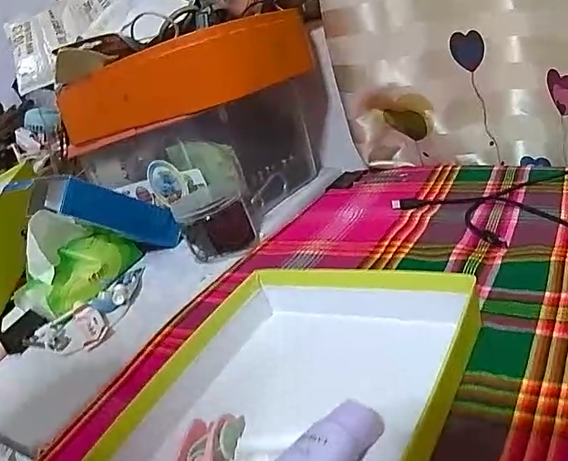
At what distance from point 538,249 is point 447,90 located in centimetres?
23.5

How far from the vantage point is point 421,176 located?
1.771 feet

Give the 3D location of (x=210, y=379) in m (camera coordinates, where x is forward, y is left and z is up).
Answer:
(0.300, 0.046, -0.090)

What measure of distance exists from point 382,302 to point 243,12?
13.57 inches

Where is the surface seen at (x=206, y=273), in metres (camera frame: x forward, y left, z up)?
(0.478, 0.073, -0.039)

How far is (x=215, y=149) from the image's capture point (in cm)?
52.8

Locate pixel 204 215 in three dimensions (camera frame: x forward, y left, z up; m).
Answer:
(0.477, 0.074, 0.016)

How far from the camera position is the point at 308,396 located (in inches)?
10.31

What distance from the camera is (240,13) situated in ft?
1.595

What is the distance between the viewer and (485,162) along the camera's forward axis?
53.3cm

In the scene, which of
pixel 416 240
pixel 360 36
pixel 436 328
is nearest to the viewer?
pixel 436 328

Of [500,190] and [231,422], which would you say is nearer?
[231,422]

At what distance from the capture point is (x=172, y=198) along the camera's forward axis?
0.587m

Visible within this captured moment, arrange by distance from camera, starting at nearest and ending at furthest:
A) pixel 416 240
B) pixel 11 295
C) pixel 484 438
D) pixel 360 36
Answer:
1. pixel 484 438
2. pixel 416 240
3. pixel 360 36
4. pixel 11 295

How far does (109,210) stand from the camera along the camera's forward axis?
1.672ft

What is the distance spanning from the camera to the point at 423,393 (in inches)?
9.31

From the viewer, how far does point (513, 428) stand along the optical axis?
7.90 inches

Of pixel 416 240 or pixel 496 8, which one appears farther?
pixel 496 8

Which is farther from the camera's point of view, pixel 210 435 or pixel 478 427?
pixel 210 435

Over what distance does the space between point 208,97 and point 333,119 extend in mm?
217

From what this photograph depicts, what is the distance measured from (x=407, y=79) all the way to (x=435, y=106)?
0.041m

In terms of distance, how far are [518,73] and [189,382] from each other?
443 millimetres

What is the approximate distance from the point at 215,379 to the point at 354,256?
160mm
